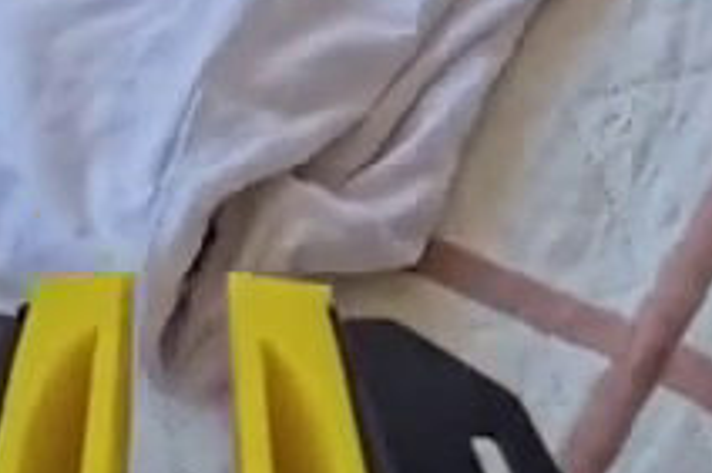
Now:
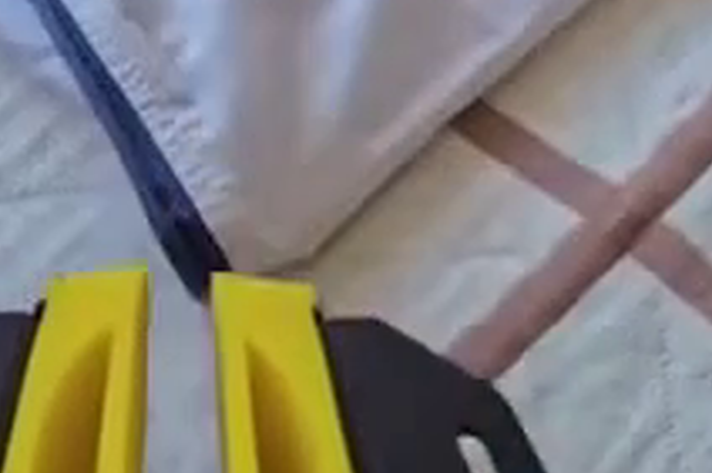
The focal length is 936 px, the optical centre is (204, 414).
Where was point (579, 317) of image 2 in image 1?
[628, 459]
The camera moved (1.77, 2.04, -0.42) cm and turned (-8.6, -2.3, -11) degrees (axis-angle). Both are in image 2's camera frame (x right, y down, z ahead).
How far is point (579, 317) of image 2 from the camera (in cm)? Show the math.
In image 1: (628, 459)
Lens distortion: too large to triangulate
Depth: about 19.1 cm
